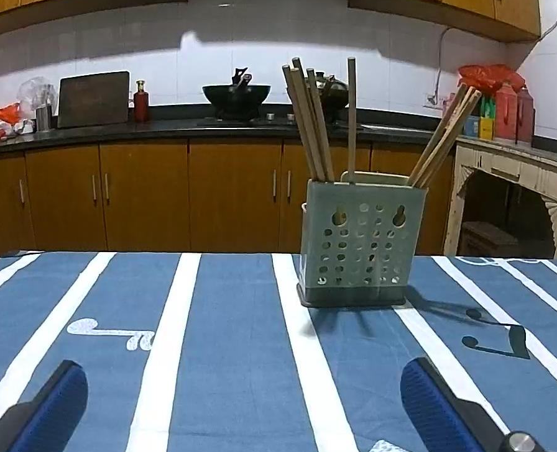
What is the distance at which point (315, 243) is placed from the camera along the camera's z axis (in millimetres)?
402

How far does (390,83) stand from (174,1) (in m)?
1.286

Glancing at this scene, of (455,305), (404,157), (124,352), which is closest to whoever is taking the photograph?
(124,352)

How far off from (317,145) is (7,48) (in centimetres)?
237.7

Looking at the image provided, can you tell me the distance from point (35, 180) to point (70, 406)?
1.701m

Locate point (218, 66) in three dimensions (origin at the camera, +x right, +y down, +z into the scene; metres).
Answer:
(-0.308, -0.871, 1.921)

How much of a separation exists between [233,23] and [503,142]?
160.4cm

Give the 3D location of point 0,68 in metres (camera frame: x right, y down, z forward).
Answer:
(-1.655, -1.020, 1.734)

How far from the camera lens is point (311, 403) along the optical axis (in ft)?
0.891

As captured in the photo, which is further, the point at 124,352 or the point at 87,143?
the point at 87,143

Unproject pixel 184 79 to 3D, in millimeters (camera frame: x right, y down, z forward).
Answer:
(-490, -805, 1919)

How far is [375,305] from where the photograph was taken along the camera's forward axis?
43.4 centimetres

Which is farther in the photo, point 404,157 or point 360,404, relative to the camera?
point 404,157

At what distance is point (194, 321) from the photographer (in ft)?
1.241

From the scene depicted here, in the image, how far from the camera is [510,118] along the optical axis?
176.2 cm

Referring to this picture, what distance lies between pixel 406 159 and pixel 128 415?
1.569m

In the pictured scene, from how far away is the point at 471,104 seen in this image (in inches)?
13.96

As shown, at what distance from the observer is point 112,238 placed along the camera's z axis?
5.126ft

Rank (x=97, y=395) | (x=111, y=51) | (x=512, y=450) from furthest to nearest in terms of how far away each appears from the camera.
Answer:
(x=111, y=51)
(x=97, y=395)
(x=512, y=450)

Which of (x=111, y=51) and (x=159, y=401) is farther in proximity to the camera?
(x=111, y=51)

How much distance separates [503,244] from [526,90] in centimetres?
120.3

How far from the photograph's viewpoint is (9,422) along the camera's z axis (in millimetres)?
67

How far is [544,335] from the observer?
0.366 meters
